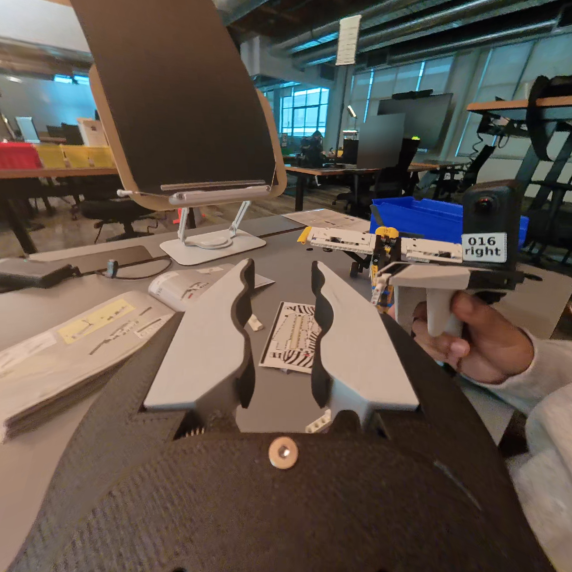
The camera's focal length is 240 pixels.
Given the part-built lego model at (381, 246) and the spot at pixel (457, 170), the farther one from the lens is the spot at pixel (457, 170).
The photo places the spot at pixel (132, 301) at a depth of 14.0 in.
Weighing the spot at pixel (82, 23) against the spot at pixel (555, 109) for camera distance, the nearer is the spot at pixel (82, 23).
